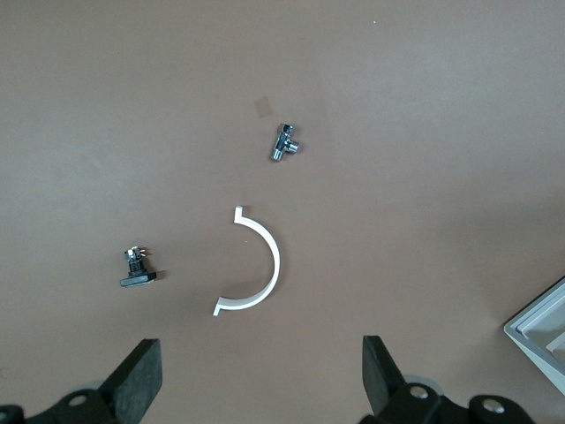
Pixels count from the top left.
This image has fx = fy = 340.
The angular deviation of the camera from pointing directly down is 9°.
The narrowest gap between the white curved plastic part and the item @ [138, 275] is 11.3 cm.
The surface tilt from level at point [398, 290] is 0°.
